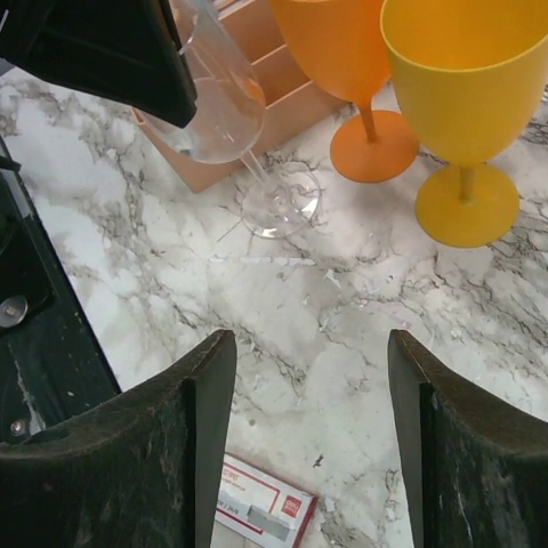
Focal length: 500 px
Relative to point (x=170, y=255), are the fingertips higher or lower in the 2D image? lower
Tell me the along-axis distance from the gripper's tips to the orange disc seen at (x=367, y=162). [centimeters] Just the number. 24.9
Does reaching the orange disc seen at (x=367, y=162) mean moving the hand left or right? right
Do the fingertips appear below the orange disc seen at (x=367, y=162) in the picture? yes
